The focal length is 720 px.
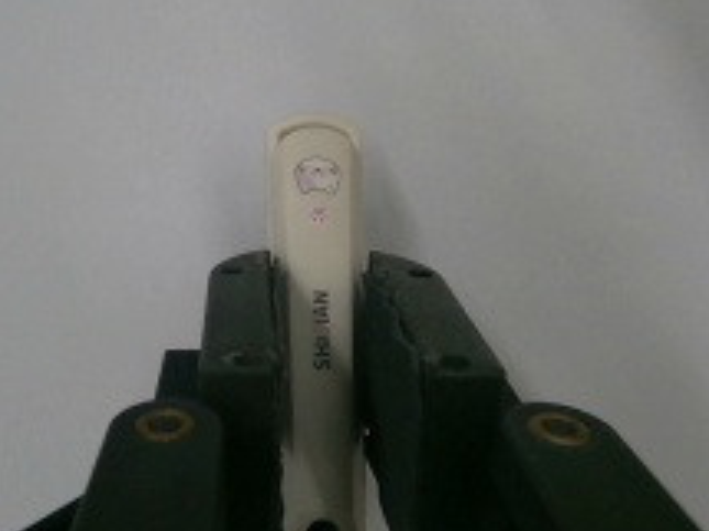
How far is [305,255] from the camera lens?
0.307 feet

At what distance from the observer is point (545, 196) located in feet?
0.462

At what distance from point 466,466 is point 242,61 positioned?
0.102 meters

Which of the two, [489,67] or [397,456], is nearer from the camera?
[397,456]

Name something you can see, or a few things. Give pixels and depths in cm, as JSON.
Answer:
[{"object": "cream nail clipper", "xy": [318, 341], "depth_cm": 9.4}]

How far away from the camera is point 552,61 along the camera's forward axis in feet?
0.492

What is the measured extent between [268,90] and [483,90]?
0.140 feet

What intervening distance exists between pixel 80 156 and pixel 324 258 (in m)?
0.071

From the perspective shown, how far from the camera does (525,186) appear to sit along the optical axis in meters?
0.141

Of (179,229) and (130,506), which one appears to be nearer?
(130,506)

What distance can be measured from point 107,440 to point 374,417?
1.41 inches

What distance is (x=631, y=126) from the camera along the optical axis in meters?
0.146

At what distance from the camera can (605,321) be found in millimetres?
134

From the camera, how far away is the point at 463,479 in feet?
0.246

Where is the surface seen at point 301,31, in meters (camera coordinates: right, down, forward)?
(-0.011, -0.049, 0.149)

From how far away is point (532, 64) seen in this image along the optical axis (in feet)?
0.490

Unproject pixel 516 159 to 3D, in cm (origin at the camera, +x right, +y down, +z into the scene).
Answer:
(3.0, -2.0, 14.3)

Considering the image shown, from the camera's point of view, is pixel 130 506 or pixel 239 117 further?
pixel 239 117
